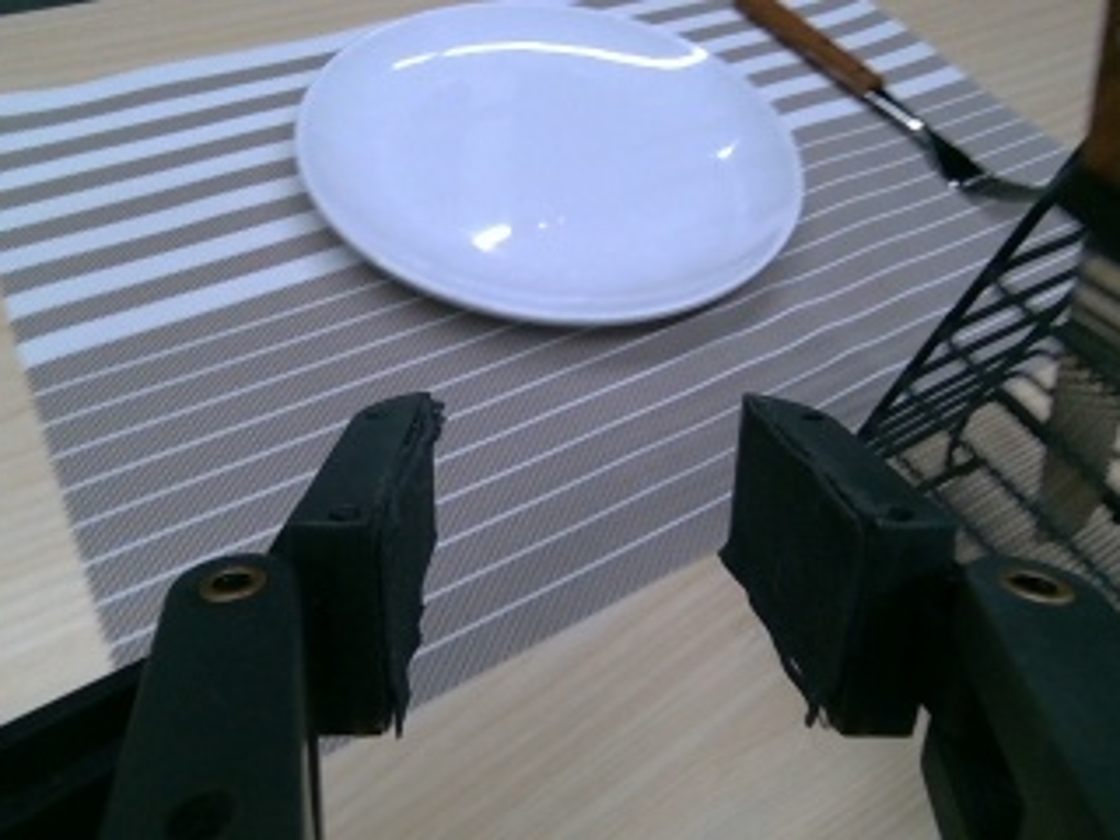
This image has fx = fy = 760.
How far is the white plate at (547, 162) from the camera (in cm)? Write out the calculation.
Actual size: about 19.4 cm
Opposite edges: (298, 151), (798, 179)
Apparent size = sqrt((798 - 298)^2 + (179 - 151)^2) = 501 px
Depth = focal length * actual size / apparent size = 760 * 19.4 / 501 = 29.4 cm
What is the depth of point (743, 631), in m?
0.21
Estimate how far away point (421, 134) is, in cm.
31.4
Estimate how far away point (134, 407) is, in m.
0.23
